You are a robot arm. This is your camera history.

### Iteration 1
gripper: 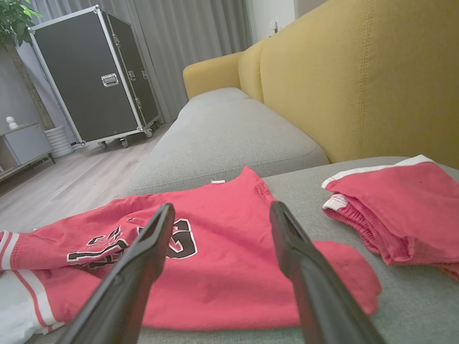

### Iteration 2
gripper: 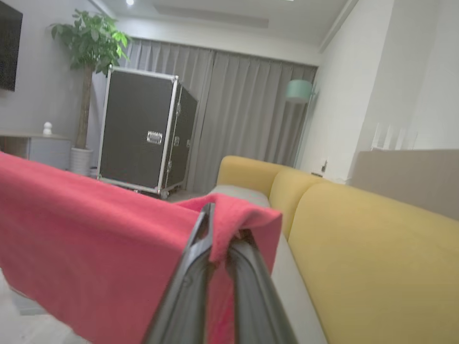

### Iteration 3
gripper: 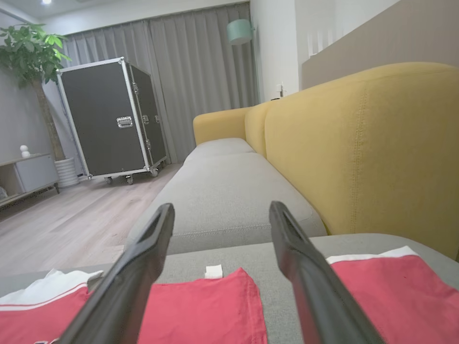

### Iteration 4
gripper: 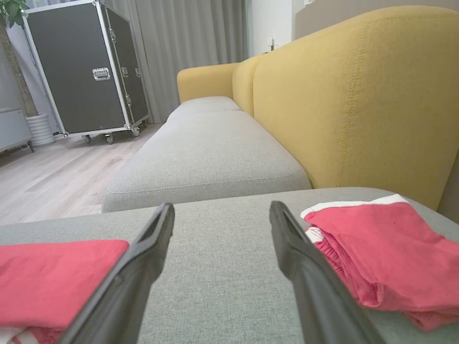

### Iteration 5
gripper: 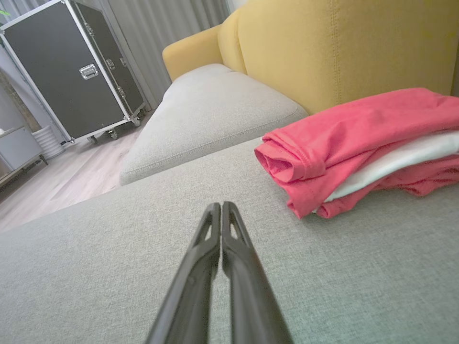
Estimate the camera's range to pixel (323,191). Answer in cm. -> 19 centimeters.
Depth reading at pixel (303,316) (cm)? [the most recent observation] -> 15 centimeters.
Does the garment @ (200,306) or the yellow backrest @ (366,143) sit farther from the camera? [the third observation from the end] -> The yellow backrest.
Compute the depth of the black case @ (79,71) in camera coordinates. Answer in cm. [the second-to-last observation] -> 226 centimeters.
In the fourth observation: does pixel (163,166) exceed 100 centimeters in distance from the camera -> No.
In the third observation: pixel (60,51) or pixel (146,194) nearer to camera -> Pixel (146,194).
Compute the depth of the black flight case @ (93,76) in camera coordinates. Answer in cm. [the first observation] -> 232 centimeters.
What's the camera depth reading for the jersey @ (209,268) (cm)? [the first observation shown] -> 21 centimeters.
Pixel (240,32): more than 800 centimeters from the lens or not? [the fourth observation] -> No.
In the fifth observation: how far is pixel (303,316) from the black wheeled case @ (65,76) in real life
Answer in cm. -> 286 centimeters.
